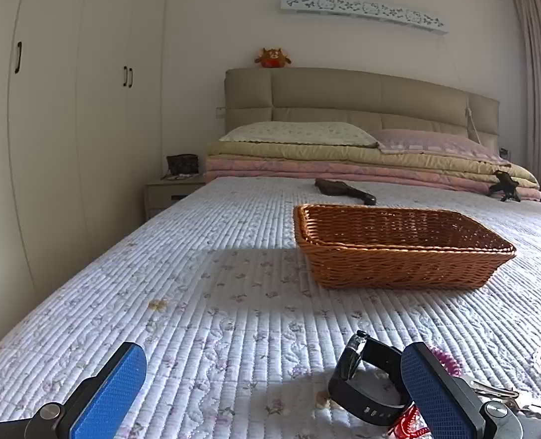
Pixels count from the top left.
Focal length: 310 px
What's the range from the camera to the brown wicker basket at column 402, row 257? -> Roughly 29 cm.
